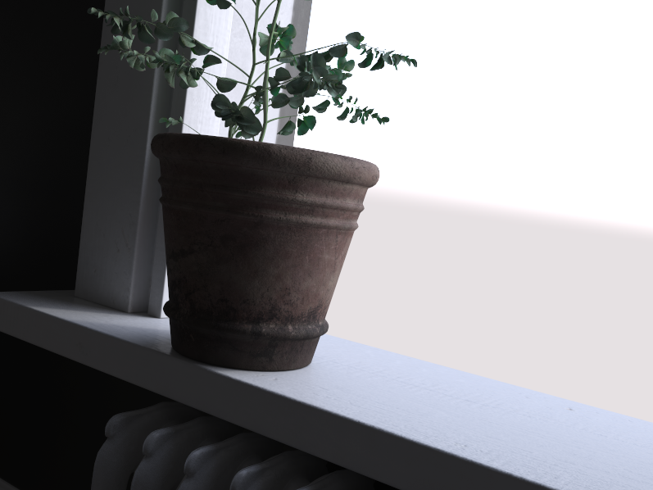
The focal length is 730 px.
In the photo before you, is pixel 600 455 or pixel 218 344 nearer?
pixel 600 455

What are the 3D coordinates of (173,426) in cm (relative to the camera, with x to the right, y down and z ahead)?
(-23, 27, 109)

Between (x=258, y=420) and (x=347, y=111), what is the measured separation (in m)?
0.55

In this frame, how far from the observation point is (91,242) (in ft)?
4.95

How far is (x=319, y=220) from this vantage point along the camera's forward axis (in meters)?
1.08

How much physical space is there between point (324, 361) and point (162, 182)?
1.34 ft

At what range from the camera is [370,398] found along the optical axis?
1.05m

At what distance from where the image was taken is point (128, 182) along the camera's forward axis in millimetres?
1444

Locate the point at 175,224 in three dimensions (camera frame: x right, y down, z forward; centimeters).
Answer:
(-23, -3, 111)

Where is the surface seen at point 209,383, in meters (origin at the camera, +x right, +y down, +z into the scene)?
(-0.18, 0.21, 1.08)

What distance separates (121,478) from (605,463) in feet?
2.29

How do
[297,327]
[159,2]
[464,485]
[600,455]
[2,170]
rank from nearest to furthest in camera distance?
[464,485]
[600,455]
[297,327]
[159,2]
[2,170]

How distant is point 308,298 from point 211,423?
252mm

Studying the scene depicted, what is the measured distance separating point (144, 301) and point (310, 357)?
1.46ft

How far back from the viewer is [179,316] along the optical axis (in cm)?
112

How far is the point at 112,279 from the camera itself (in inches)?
57.7

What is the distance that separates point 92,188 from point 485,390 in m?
0.89

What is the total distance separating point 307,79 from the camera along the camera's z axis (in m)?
1.02

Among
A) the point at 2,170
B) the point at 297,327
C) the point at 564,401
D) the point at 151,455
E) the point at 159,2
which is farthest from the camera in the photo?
the point at 2,170

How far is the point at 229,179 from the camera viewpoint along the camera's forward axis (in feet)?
3.42

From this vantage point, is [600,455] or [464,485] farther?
[600,455]

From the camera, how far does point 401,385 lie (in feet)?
3.78

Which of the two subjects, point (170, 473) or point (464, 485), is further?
point (170, 473)
